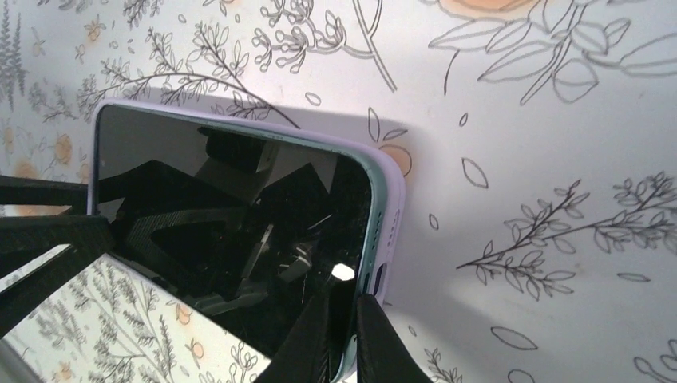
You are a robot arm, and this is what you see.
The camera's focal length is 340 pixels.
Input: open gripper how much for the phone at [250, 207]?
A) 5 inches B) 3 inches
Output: B)
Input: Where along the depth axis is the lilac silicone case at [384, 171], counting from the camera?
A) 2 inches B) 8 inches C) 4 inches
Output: C)
